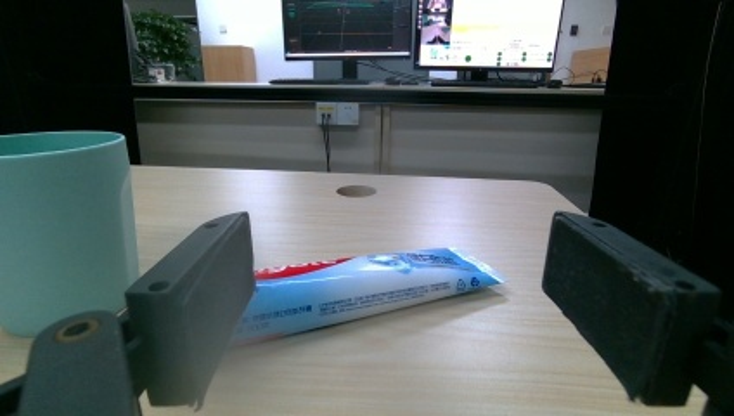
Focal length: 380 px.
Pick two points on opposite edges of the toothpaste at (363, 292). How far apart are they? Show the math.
Real span ~ 3.6 cm
Endpoints: (356, 257), (368, 315)
Apparent span = sqrt((368 - 356)**2 + (315 - 257)**2) = 59 px
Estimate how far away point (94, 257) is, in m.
0.201
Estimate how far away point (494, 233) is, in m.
0.345
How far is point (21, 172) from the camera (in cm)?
16.9
